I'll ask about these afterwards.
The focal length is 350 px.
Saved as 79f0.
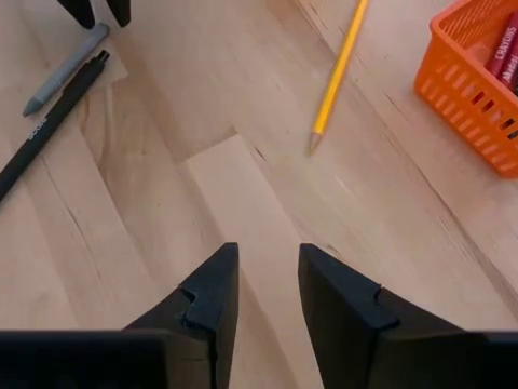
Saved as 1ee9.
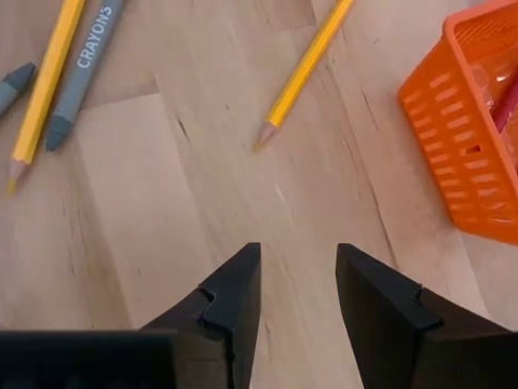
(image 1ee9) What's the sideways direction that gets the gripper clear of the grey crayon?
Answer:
right
